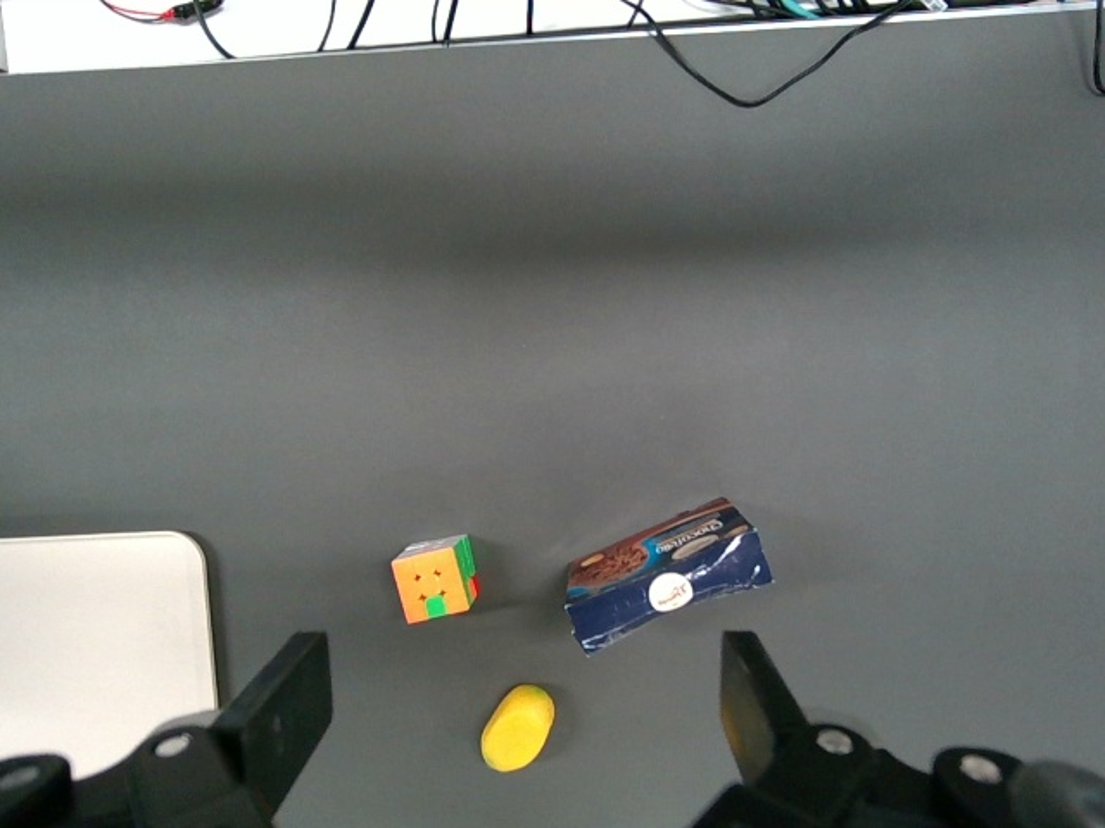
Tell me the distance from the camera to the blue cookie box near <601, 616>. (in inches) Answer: approximately 20.4 inches
